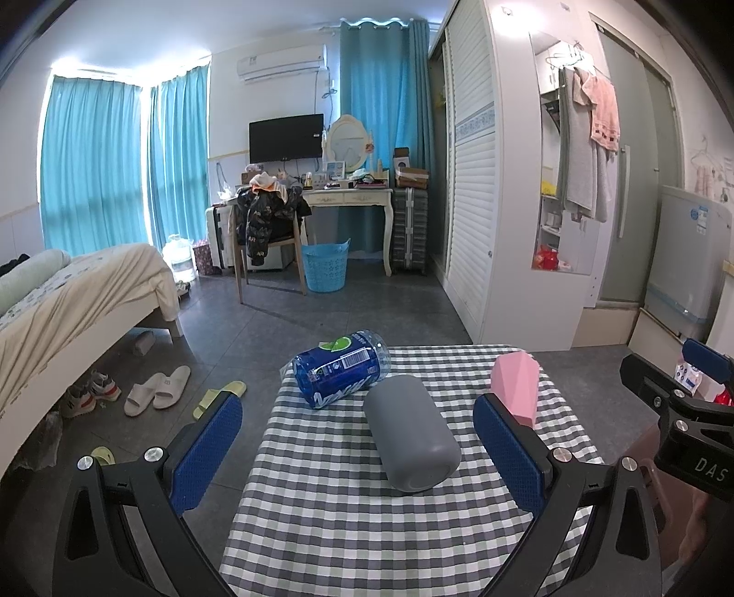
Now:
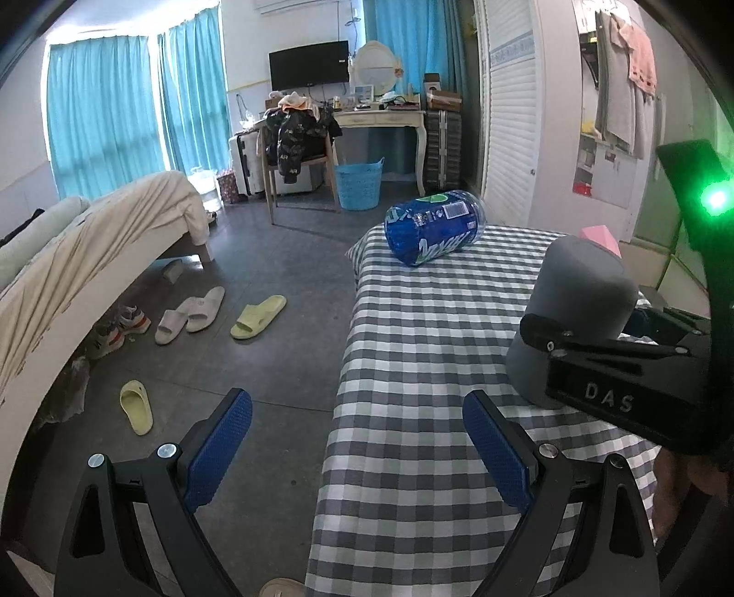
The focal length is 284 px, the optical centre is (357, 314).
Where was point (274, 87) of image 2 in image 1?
[251, 159]
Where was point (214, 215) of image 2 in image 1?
[188, 286]
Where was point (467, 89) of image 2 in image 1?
[435, 162]
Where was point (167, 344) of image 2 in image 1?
[135, 417]
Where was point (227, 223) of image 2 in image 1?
[200, 296]
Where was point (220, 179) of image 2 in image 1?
[196, 250]
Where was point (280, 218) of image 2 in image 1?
[249, 297]
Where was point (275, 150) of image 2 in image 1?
[244, 231]
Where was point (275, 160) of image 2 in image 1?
[243, 241]
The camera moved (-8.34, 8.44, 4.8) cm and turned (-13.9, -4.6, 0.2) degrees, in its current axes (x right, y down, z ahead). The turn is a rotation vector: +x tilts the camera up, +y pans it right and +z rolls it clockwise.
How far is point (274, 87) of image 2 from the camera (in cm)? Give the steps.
Same point in image 1: (251, 159)
Lens distortion: too large to triangulate
Depth ≈ 188.7 cm
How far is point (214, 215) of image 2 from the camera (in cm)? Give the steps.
Same point in image 1: (188, 286)
Lens distortion: too large to triangulate
Depth ≈ 206.9 cm
